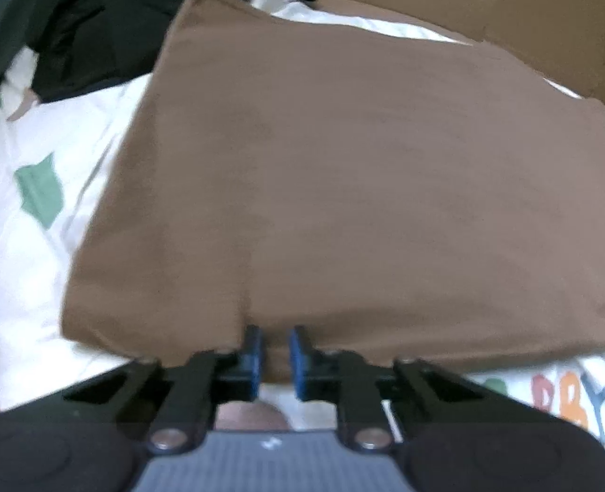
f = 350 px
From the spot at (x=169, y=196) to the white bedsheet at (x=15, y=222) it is 10.6 cm.
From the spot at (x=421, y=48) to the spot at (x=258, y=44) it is 14.8 cm.
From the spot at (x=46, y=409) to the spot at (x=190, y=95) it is 20.7 cm.
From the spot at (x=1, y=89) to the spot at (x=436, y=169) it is 43.3 cm.
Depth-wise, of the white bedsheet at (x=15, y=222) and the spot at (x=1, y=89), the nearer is the white bedsheet at (x=15, y=222).
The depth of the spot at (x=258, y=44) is 24.0 cm.
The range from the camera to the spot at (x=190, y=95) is 20.8 cm.
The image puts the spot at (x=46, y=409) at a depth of 5.5 cm.
